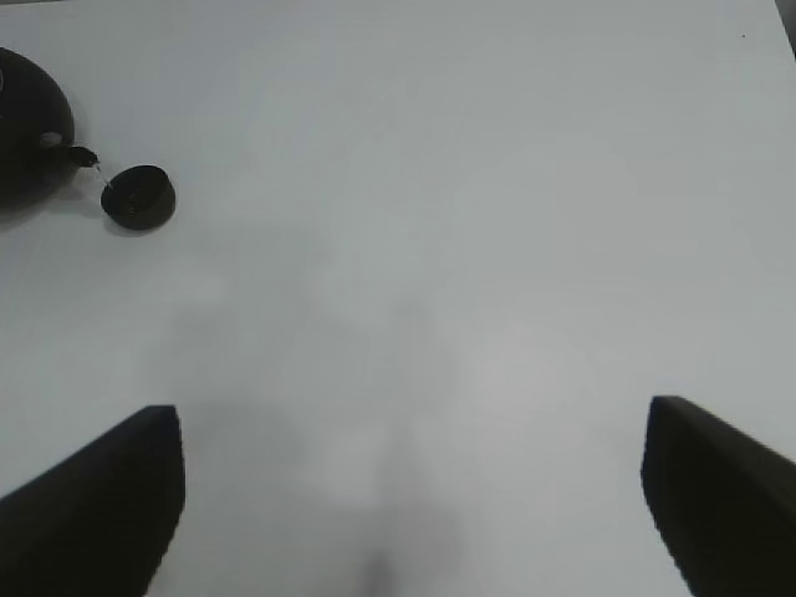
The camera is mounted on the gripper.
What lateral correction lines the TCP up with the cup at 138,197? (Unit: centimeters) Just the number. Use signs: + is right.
-16.9
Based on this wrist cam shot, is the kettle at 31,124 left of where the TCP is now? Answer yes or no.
Yes
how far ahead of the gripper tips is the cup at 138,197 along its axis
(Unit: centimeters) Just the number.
31.8
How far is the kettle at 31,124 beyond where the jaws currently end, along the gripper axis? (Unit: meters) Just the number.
0.323
